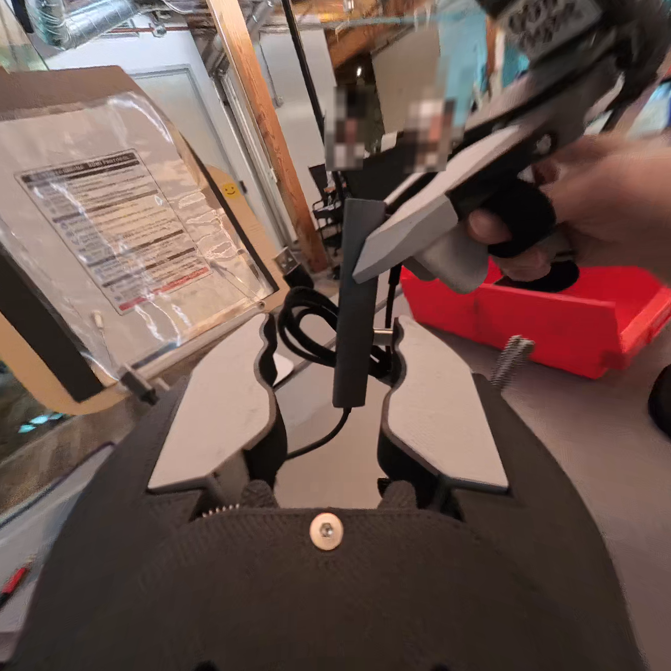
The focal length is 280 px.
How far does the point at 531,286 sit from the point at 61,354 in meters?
0.462

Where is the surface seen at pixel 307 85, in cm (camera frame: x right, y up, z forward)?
(-16.7, 148.4, 166.8)

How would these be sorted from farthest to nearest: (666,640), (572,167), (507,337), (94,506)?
(507,337)
(666,640)
(572,167)
(94,506)

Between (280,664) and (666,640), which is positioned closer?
(280,664)

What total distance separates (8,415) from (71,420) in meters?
1.236

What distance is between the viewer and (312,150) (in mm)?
4967

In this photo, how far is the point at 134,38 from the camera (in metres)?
2.852

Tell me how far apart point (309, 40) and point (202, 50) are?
215.4 centimetres

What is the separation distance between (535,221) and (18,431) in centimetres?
363.5

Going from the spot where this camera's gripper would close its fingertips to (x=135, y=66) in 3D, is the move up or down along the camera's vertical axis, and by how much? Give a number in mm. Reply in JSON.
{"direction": "up", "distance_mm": 2765}

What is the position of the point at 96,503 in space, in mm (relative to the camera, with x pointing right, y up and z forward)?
(-49, -35, 58)

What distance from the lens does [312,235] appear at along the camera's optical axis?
3124 millimetres

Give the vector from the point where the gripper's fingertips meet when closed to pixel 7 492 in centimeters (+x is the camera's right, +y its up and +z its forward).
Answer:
(-197.2, -95.5, 155.0)

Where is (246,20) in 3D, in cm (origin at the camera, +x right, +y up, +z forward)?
(-93.0, 331.1, 295.5)

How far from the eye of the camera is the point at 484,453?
2.63 inches

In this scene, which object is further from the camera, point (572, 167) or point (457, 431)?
point (572, 167)

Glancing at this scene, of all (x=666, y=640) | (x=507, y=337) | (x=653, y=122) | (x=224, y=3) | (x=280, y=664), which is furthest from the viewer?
(x=224, y=3)

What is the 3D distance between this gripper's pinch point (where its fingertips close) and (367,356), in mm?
36

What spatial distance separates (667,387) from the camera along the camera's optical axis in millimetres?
262

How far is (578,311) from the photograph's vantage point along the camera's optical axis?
0.895 feet

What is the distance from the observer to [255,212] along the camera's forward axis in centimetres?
400.1

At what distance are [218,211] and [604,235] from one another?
16.91 inches

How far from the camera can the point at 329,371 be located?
47.0 centimetres

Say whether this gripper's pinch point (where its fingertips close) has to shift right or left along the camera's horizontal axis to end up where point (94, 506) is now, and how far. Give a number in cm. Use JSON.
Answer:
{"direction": "left", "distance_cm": 4.9}

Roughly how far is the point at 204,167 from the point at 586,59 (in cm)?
43.9

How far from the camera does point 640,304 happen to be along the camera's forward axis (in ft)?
1.232

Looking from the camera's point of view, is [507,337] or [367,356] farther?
[507,337]
